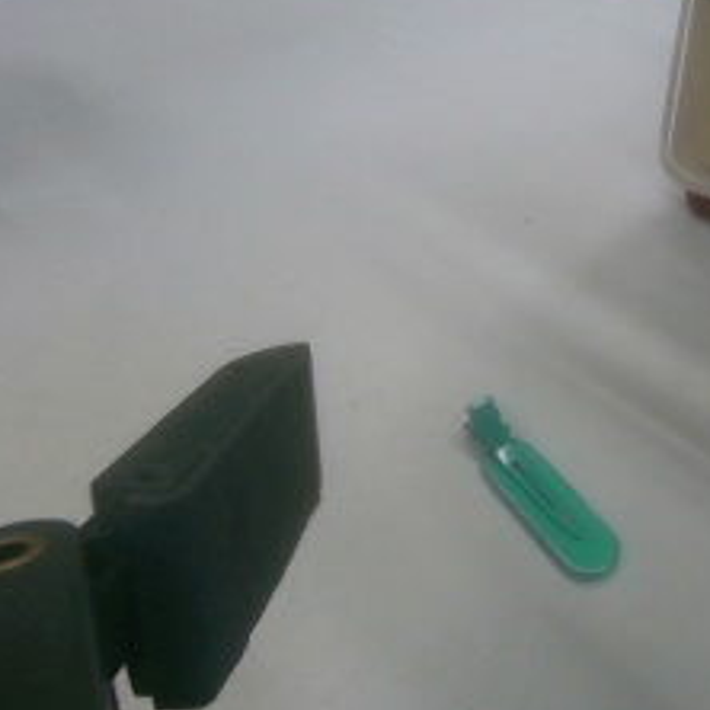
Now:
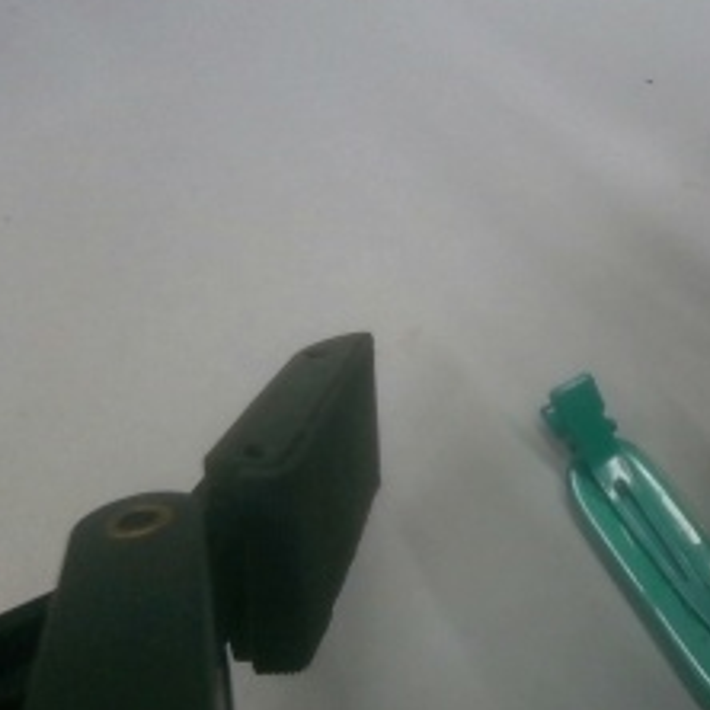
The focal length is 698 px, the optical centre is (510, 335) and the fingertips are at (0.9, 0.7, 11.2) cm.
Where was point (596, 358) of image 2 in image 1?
[497, 392]
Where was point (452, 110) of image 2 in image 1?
[388, 242]
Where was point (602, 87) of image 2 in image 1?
[491, 223]
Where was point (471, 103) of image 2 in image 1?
[401, 237]
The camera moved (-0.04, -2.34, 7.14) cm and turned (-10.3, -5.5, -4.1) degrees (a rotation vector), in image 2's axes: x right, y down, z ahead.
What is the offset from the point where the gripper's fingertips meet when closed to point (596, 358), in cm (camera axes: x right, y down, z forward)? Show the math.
In image 1: (497, 392)
Lens distortion: small
With the camera's turn undone = (497, 392) rotated by (10.3, 5.5, 4.1) degrees = (565, 268)
Disparity in y = 268 − 358 = -90 px
Pixels from centre = 268 − 335 = -67 px
Depth = (focal length × move down − pixels from centre × move ahead) ÷ disparity = (698 × (-2.34) − (-67) × 7.14) ÷ (-90) = (-1633.32 − (-478.38)) ÷ (-90) = -1154.94 ÷ (-90) = 12.8 cm
Right of the camera = (x − centre x) × depth ÷ focal length = (596 − 510) × 12.8 ÷ 698 = 1.6 cm
Down from the camera = (y − centre y) × depth ÷ focal length = (358 − 335) × 12.8 ÷ 698 = 0.4 cm
Offset = (right, down, depth) − fingertips = (1.6, 0.4, 12.8) − (0.9, 0.7, 11.2) = (0.7, -0.3, 1.6) cm
Between the fingers? no
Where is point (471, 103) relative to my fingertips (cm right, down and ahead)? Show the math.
In image 1: (401, 237)
Lens distortion: small, but the point shifts too little to triangulate reliably
Depth ≈ 17.3 cm
Right of the camera = (x − centre x) × depth ÷ focal length = (471 − 510) × 17.3 ÷ 698 = -1.0 cm
Down from the camera = (y − centre y) × depth ÷ focal length = (103 − 335) × 17.3 ÷ 698 = -5.8 cm
Offset = (right, down, depth) − fingertips = (-1.0, -5.8, 17.3) − (0.9, 0.7, 11.2) = (-1.9, -6.5, 6.1) cm
Between the fingers? no
